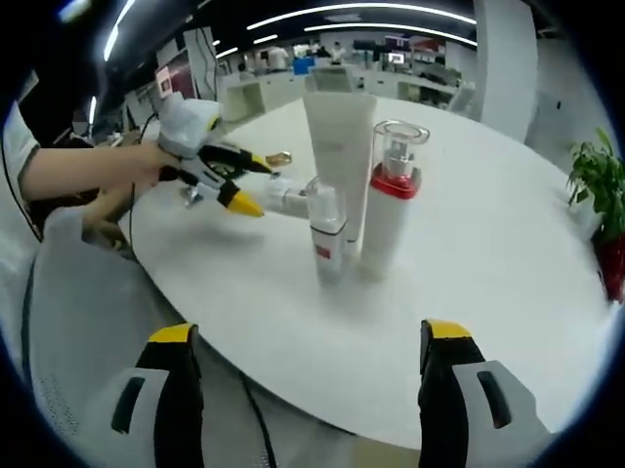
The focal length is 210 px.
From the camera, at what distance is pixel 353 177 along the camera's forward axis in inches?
6.73

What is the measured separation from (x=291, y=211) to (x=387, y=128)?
0.720ft

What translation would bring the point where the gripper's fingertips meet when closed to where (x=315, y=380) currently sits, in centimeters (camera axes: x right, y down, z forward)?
(-0.5, 8.6, 3.7)

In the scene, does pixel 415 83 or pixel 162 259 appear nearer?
pixel 162 259

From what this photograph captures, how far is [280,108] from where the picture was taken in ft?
2.668

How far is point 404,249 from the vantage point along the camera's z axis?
25.4cm

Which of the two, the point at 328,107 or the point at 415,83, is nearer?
the point at 328,107

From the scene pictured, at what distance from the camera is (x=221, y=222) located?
0.332 meters

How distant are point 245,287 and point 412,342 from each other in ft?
0.675

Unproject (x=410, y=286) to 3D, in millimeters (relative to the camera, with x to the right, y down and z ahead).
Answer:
(120, 61, 219)

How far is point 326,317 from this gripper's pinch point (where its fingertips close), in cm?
8.9

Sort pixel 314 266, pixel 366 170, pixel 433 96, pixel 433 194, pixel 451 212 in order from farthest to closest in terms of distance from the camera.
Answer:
pixel 433 96 > pixel 433 194 > pixel 451 212 > pixel 314 266 > pixel 366 170

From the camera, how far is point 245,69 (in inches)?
142.74

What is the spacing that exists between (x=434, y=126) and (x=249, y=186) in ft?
2.121

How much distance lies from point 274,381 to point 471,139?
821 mm

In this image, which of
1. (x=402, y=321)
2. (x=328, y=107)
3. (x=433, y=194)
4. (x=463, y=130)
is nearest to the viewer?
(x=328, y=107)

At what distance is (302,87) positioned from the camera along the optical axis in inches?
84.04

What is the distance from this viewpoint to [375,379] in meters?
0.157

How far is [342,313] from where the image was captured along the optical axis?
211 mm

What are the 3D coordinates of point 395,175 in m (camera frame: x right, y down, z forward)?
(0.064, -0.045, 0.141)

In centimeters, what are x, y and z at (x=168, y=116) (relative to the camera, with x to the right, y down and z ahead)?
(-16.0, -13.5, 16.6)

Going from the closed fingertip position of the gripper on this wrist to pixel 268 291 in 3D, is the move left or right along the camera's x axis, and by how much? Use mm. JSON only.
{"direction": "left", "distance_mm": 60}

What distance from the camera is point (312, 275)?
247 mm

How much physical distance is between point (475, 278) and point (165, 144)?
43.7 cm

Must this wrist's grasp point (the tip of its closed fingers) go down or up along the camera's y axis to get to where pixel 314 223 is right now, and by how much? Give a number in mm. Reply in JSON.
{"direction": "up", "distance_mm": 65}

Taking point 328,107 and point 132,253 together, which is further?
point 132,253

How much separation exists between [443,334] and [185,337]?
0.125 metres
